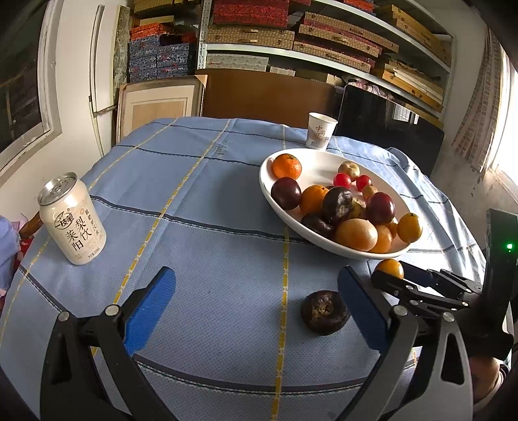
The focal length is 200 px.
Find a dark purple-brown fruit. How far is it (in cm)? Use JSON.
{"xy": [311, 221], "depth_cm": 20.0}
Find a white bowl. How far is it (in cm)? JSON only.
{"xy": [320, 165], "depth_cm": 36.0}
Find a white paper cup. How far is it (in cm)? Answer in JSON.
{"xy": [320, 126], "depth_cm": 41.2}
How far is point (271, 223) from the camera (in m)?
0.248
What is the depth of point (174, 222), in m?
0.228
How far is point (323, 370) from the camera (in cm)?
12.3
